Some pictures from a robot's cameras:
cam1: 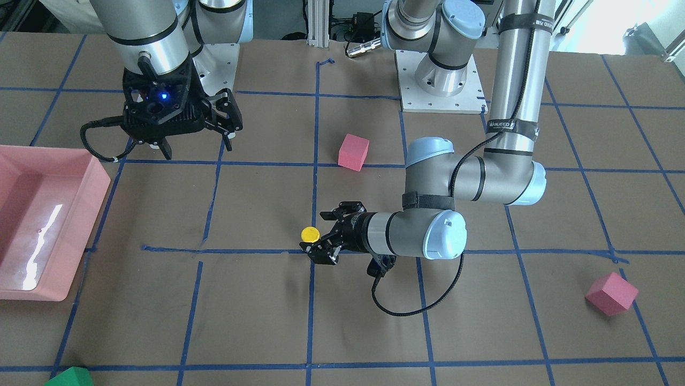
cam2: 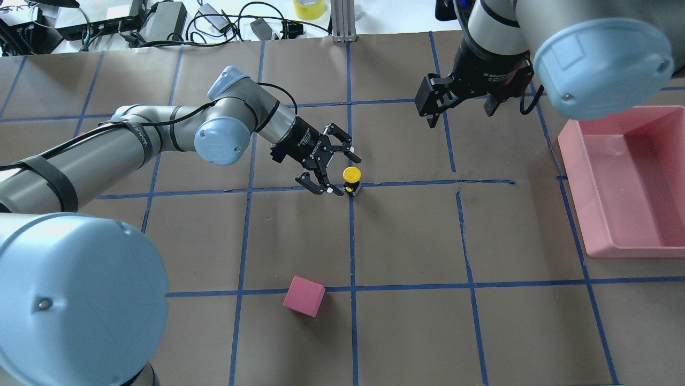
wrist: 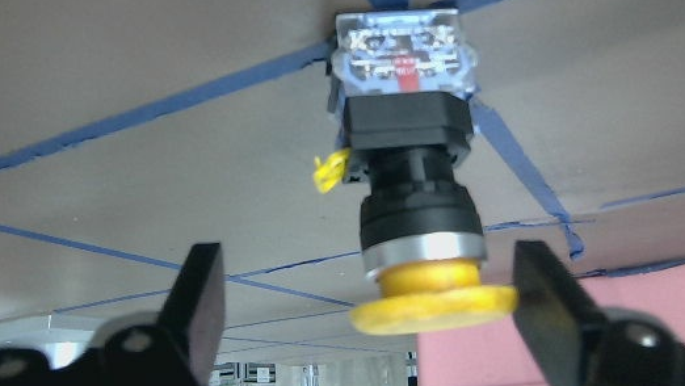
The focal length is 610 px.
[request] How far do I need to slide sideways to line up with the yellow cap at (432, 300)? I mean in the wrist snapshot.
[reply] Approximately 1.1 centimetres right.
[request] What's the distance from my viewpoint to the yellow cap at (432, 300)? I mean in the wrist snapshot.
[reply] The yellow cap at (432, 300) sits about 12.4 centimetres away.
